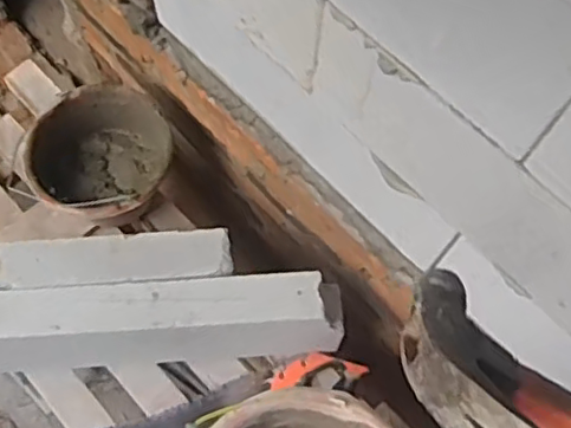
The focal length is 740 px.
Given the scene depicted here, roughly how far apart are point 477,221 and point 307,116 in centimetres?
29.7

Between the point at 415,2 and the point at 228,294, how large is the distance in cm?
57.5

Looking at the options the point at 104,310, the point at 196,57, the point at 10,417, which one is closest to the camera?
the point at 104,310

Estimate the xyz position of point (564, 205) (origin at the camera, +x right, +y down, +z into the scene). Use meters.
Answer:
(0.262, -0.008, 0.708)

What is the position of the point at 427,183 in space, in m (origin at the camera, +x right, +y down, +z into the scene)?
(0.169, -0.036, 0.892)

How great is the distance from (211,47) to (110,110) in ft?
0.90

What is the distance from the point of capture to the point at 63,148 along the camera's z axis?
1.31 m

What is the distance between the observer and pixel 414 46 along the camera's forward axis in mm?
721

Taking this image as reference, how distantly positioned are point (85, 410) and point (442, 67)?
90.1 centimetres

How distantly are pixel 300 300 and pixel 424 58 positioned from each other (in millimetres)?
494

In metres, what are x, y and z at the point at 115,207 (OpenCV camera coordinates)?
(-0.279, -0.011, 1.198)

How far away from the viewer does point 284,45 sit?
3.043 ft

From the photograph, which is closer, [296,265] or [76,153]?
[76,153]

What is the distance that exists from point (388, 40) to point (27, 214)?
0.87 meters

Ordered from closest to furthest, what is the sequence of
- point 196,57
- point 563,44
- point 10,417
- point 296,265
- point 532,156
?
point 563,44 → point 532,156 → point 196,57 → point 296,265 → point 10,417

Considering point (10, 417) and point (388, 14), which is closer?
point (388, 14)

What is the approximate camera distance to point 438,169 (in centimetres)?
84.7

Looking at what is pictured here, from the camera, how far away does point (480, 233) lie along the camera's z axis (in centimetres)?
87.0

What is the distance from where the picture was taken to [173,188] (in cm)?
168.0

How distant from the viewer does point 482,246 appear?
35.15 inches

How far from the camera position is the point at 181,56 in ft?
4.11

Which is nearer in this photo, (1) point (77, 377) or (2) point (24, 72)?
(1) point (77, 377)

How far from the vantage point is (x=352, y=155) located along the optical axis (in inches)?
40.08
